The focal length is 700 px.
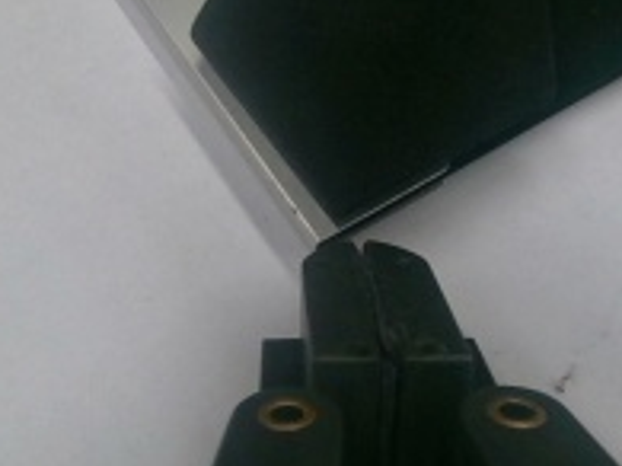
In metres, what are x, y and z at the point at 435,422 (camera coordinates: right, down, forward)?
(0.013, 0.020, 0.073)

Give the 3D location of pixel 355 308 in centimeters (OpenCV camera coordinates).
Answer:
(0.5, 0.9, 8.2)

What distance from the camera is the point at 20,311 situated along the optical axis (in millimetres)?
115

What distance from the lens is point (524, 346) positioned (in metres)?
0.115

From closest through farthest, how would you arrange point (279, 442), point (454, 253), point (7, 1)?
1. point (279, 442)
2. point (454, 253)
3. point (7, 1)

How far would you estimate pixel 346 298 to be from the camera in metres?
0.084

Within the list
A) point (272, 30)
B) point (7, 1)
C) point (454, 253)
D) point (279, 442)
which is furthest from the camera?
point (7, 1)

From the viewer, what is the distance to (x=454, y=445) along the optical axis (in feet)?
0.229

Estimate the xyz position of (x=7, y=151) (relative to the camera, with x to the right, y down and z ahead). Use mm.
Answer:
(-56, -15, 128)

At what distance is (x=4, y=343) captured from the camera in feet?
0.367

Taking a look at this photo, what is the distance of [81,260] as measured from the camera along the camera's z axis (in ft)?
0.391

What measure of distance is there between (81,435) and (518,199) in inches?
3.36

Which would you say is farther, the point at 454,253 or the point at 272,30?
the point at 454,253

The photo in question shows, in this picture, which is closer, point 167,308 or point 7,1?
point 167,308

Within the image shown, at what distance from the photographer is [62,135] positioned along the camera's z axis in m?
0.130

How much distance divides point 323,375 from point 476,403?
0.016 metres

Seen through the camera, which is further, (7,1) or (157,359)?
(7,1)

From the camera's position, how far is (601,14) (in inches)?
5.85

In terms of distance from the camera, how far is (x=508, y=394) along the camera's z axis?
0.071m

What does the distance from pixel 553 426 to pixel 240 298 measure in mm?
62

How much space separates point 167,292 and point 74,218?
0.022m
